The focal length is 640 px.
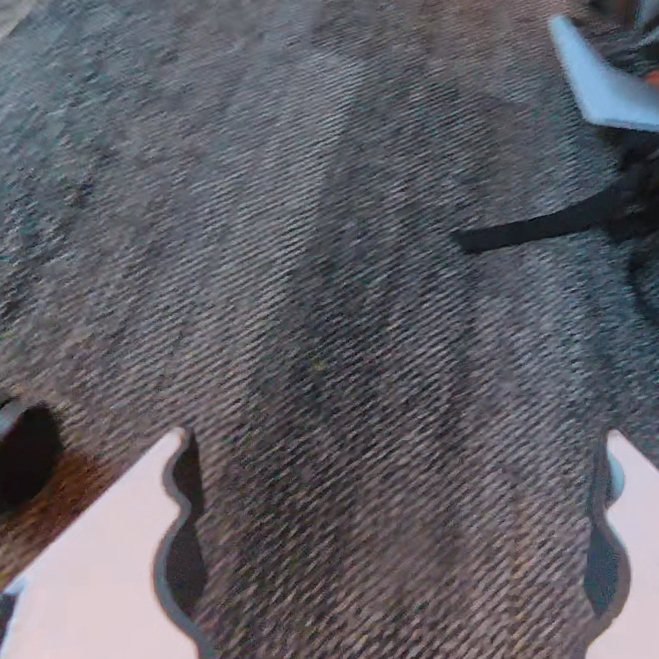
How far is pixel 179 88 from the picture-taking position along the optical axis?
2.296 feet

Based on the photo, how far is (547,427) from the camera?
17.99 inches

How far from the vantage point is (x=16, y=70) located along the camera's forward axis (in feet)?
2.25

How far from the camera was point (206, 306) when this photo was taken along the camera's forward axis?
0.51 meters

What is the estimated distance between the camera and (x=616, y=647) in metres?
0.07

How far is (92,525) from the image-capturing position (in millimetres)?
102

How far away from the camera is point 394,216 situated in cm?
60.5

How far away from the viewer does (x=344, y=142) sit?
0.67m

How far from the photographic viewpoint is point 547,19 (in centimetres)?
90.2

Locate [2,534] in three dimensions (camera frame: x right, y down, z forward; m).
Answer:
(-0.185, 0.122, 0.372)
